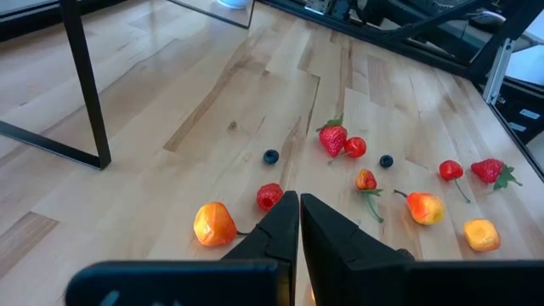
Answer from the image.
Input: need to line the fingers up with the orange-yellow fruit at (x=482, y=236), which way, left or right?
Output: Right
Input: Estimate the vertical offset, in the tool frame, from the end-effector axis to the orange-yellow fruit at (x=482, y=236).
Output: Down: 11 centimeters
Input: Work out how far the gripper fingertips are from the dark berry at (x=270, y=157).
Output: 18 centimeters
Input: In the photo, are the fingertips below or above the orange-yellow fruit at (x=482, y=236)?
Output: Above
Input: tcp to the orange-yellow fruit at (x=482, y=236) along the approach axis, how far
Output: 13 centimeters
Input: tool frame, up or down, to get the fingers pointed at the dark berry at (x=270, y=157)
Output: Down
